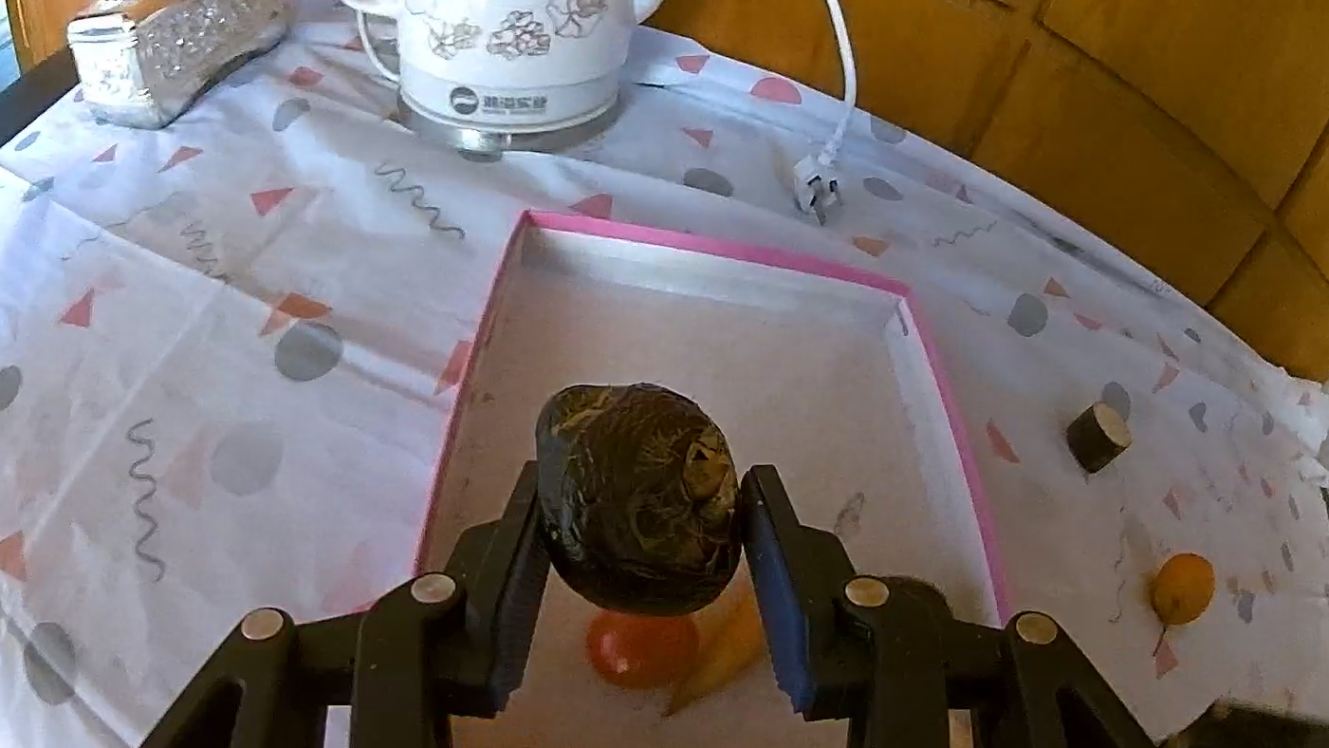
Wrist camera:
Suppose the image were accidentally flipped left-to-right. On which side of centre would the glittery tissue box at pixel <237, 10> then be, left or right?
right
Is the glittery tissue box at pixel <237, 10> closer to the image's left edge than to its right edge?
yes
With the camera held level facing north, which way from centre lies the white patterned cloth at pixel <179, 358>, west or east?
west
